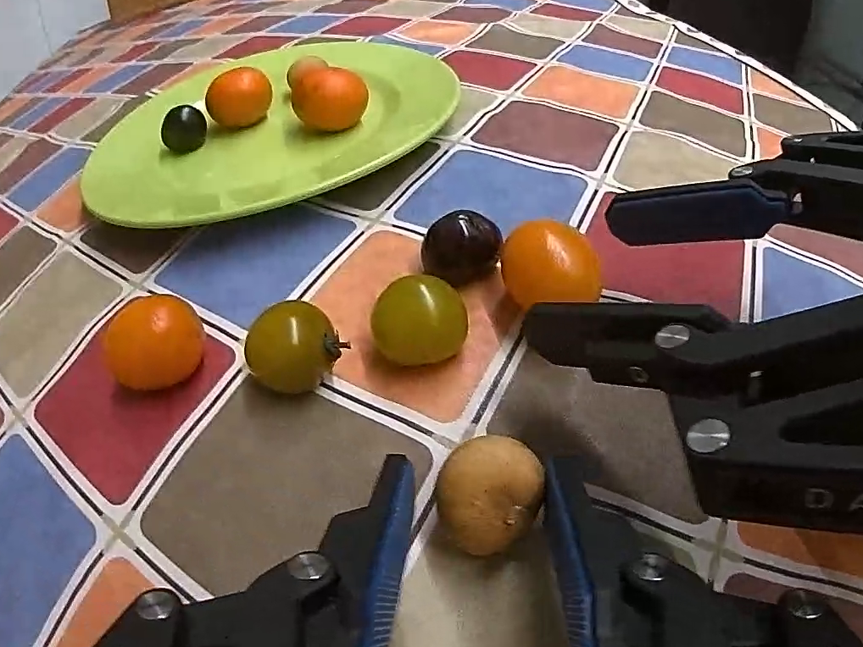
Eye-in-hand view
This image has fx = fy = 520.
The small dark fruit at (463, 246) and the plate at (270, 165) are 128 millimeters apart.
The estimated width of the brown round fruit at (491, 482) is 23 millimeters.
